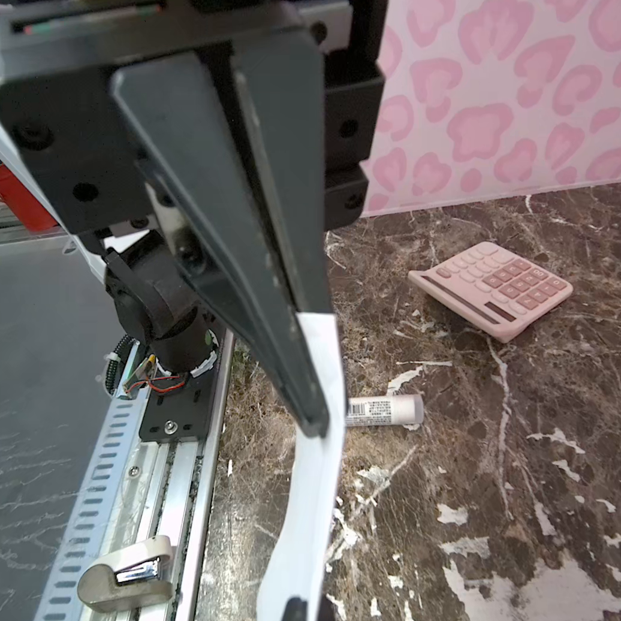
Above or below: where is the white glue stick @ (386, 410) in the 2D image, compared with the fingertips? above
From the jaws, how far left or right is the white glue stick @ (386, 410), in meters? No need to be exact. right: 0.08 meters
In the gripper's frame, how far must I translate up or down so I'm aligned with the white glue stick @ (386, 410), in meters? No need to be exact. down: 0.12 meters
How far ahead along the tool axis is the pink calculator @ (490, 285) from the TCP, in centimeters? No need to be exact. 36 centimeters
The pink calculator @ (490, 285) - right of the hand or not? yes
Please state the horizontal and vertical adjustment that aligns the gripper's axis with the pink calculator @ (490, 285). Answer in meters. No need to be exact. right: 0.21 meters and down: 0.04 meters
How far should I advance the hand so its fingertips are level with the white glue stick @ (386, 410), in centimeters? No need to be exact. 24 centimeters
